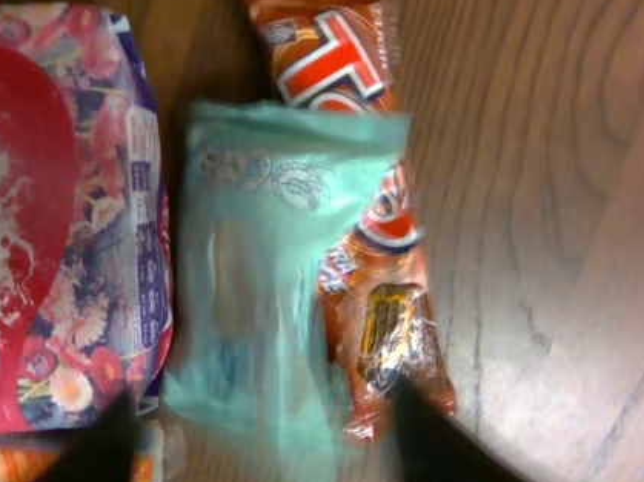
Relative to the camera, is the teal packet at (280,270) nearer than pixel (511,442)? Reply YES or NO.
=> YES
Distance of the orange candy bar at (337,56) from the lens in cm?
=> 17.6 centimeters
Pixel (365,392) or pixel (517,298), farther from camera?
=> pixel (517,298)
